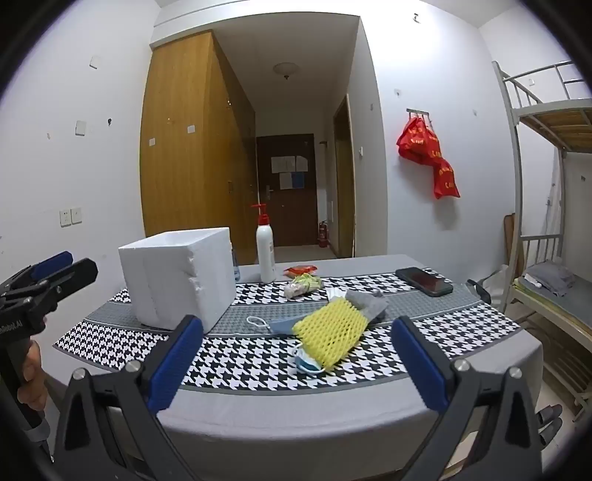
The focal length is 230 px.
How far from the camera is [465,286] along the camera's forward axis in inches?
57.09

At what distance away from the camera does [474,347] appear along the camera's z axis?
0.245m

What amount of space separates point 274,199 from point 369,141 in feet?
8.531

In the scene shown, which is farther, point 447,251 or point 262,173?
point 262,173

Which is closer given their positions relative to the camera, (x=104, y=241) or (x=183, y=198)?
(x=104, y=241)

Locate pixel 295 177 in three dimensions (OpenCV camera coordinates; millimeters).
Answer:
(-16, -1334, 3927)

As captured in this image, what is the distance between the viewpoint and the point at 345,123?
96.28 inches

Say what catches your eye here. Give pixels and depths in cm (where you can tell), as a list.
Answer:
- white foam box [177, 281]: 32.8 cm
- bunk bed [518, 185]
- grey cloth [369, 302]: 37.8 cm
- yellow foam net [331, 333]
- white pump bottle [265, 248]: 55.6 cm
- phone [423, 281]: 48.4 cm

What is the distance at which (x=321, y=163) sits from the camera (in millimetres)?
3860

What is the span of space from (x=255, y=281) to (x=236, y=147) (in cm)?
232.3

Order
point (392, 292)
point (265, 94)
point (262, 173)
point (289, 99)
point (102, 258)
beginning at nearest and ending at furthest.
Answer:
point (392, 292)
point (102, 258)
point (265, 94)
point (289, 99)
point (262, 173)

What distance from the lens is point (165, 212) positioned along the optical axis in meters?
1.521

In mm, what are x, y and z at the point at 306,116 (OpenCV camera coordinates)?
(179, -2474, 3620)

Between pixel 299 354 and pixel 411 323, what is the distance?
0.198 metres

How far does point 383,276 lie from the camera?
569 mm

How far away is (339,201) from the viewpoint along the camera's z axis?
2962 mm

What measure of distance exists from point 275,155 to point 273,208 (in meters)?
0.983

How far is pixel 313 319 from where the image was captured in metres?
0.298
